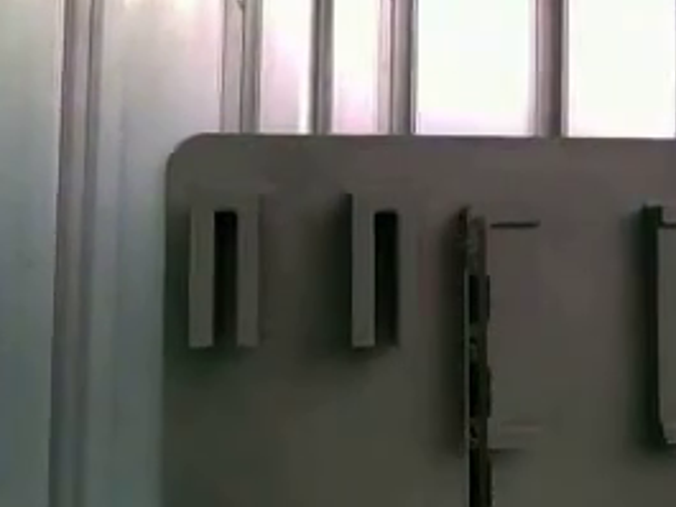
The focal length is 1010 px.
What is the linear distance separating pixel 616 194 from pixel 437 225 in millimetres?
46

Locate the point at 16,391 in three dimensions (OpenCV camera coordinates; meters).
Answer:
(-0.077, 0.033, 0.254)

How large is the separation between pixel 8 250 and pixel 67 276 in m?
0.015

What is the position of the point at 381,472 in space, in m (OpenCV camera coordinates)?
(0.011, 0.053, 0.252)

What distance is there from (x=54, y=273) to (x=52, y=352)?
0.019 m

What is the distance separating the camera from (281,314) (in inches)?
9.84

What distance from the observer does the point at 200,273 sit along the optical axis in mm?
230

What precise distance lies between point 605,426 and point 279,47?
12.6cm

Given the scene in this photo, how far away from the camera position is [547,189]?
0.818 ft

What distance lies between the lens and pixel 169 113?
0.828 feet

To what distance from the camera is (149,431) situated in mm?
255

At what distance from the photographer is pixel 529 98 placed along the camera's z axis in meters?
0.255

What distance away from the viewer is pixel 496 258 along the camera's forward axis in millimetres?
245

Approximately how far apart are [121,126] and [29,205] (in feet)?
0.096

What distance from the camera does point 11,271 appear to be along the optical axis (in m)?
0.253

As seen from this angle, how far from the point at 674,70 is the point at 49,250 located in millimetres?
165

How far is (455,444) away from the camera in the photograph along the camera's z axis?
0.252 meters

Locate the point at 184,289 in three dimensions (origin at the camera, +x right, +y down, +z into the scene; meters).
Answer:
(-0.037, 0.008, 0.250)
